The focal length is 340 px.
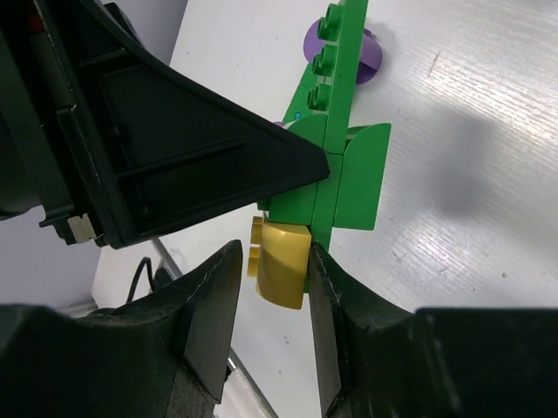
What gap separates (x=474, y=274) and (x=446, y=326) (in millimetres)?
239

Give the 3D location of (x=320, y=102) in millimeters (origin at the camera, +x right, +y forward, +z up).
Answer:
(14, 143, 44)

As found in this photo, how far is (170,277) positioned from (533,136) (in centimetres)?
47.1

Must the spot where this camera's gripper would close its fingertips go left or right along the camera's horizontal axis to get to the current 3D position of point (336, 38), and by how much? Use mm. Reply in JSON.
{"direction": "right", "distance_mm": 26}

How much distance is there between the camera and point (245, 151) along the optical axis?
13.0 cm

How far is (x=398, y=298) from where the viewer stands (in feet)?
0.909

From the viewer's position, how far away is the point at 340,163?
5.67 inches

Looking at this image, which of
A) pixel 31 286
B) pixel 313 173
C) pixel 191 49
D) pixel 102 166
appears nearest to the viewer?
pixel 102 166

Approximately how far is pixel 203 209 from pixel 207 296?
0.046 metres

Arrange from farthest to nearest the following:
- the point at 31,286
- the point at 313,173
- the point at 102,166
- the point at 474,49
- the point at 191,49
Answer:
the point at 31,286, the point at 191,49, the point at 474,49, the point at 313,173, the point at 102,166

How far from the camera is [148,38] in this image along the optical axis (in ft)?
1.670

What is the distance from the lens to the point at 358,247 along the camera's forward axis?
30.0 centimetres

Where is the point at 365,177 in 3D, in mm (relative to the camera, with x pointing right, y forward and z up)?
(34, 147, 13)

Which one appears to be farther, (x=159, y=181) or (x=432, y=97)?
(x=432, y=97)

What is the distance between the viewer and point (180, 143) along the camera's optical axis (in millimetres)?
123

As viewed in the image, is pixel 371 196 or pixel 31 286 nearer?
pixel 371 196

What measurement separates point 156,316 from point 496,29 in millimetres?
266

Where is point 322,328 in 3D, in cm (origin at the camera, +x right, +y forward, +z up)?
(0.9, 8.9, -3.2)

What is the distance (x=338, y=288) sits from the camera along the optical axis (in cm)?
9.1

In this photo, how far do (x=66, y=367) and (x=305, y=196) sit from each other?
0.370ft

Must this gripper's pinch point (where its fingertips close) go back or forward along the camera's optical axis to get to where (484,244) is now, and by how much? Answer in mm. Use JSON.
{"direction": "forward", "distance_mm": 84}

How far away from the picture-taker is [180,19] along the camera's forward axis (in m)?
0.521

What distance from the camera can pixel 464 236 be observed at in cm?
24.1

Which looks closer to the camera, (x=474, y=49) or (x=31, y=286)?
(x=474, y=49)

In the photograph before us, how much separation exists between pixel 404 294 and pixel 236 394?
26.9 cm

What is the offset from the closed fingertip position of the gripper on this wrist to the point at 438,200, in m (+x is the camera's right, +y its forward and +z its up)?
(0.119, 0.103, 0.023)

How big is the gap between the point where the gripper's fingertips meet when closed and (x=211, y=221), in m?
0.312
